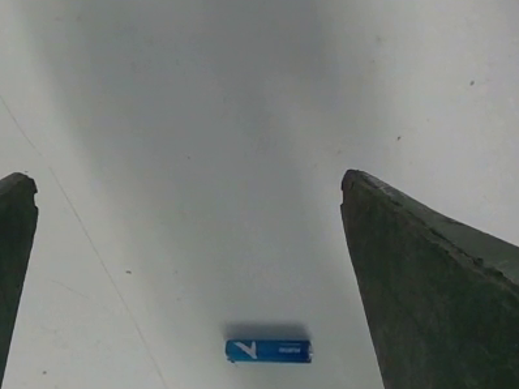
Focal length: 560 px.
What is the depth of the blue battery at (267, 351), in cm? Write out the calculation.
True size ≈ 4.3 cm
Endpoints: (224, 351), (311, 351)
Size in pixels = 311 - 224 = 87 px
Depth = focal length · true size / size in pixels = 560 · 4.3 / 87 = 27.7 cm
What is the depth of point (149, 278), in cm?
29.9
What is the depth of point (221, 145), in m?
0.267
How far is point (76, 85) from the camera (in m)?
0.285
